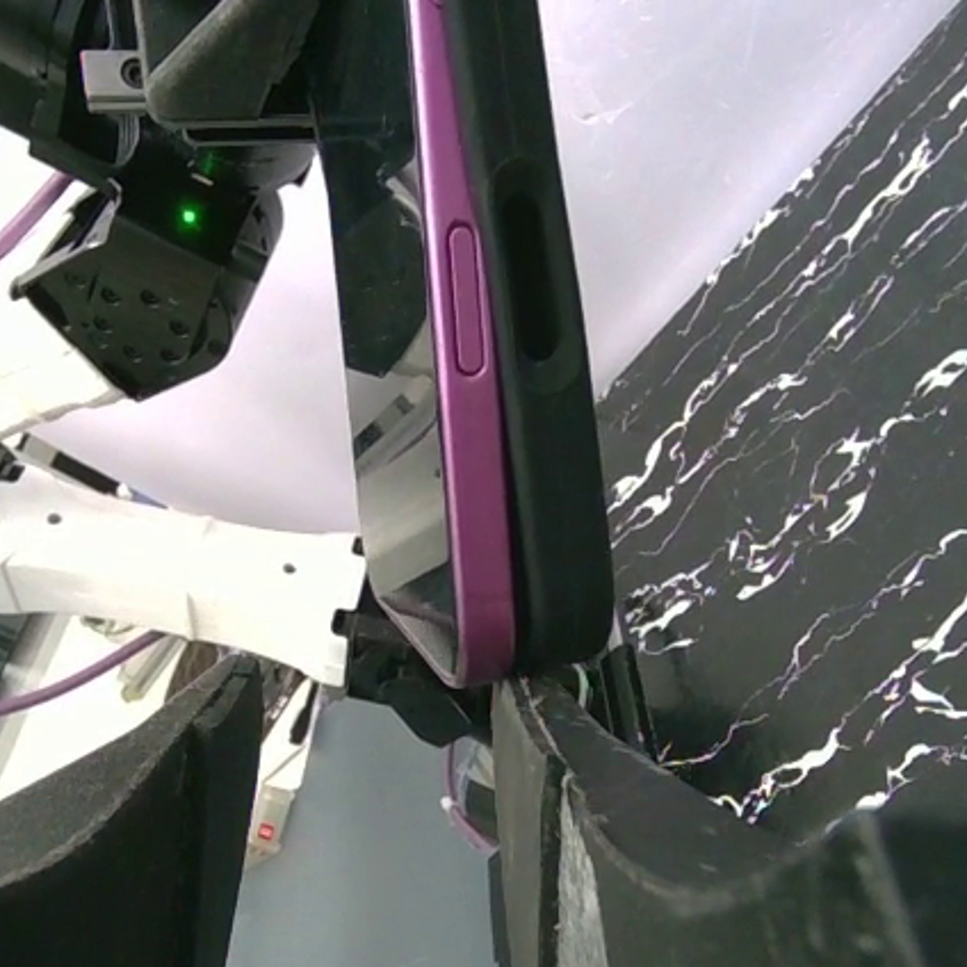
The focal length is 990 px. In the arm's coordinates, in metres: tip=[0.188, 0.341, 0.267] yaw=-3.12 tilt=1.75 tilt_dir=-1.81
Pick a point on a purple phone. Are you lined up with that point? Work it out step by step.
Purple phone: pixel (418, 340)
Going straight down, the gripper lands: right of the image
Gap right in the image ~ 0.046 m, after correcting for the viewing angle (in raw pixels, the point is left of the landing spot)
Gap up in the image ~ 0.002 m
Image right, in the arm's axes = (cos(yaw), sin(yaw)) = (cos(-3.12), sin(-3.12)) = (-1.000, -0.022)
Image up, in the arm's axes = (-sin(yaw), cos(yaw)) = (0.022, -1.000)
Move = gap right * image right + gap up * image up = 0.046 * (-1.000, -0.022) + 0.002 * (0.022, -1.000) = (-0.046, -0.003) m
Goal = tip + move = (0.188, 0.341) + (-0.046, -0.003) = (0.142, 0.338) m
Distance to move = sqrt((-0.046)**2 + (-0.003)**2) = 0.046 m
Lined up (within 0.02 m)? 0.046 >= 0.02, so no
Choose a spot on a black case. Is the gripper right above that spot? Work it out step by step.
Black case: pixel (566, 598)
Going straight down, the gripper lands: right of the image
Gap right in the image ~ 0.034 m, after correcting for the viewing angle (in raw pixels, the point is left of the landing spot)
Gap up in the image ~ -0.015 m
Image right, in the arm's axes = (cos(yaw), sin(yaw)) = (cos(-3.12), sin(-3.12)) = (-1.000, -0.022)
Image up, in the arm's axes = (-sin(yaw), cos(yaw)) = (0.022, -1.000)
Move = gap right * image right + gap up * image up = 0.034 * (-1.000, -0.022) + (-0.015) * (0.022, -1.000) = (-0.034, 0.014) m
Goal = tip + move = (0.188, 0.341) + (-0.034, 0.014) = (0.154, 0.355) m
Distance to move = sqrt((-0.034)**2 + 0.014**2) = 0.037 m
Lined up (within 0.02 m)? 0.037 >= 0.02, so no
